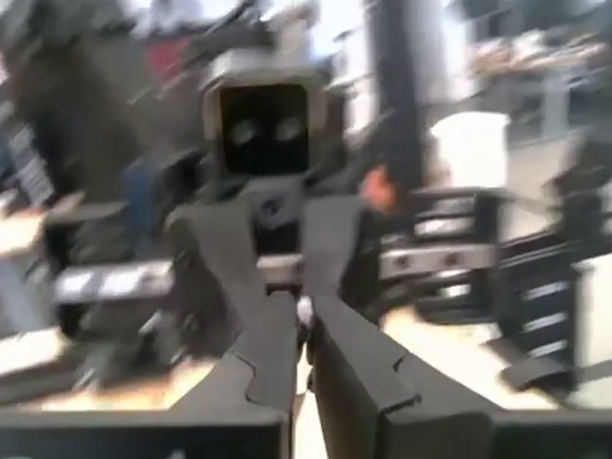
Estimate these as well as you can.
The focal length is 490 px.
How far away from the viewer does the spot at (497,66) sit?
~3826 mm

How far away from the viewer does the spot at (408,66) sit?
~540 mm

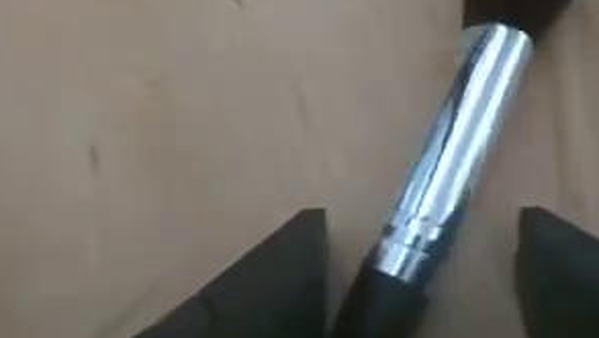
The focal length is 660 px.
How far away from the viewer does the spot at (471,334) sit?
~91 mm

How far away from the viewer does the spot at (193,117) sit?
~103 mm

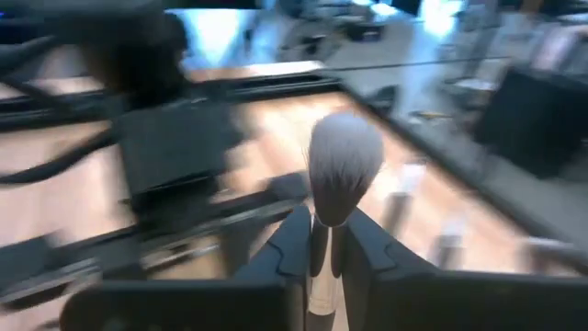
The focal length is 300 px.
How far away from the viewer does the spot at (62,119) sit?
~443 mm

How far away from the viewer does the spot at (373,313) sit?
~63 mm

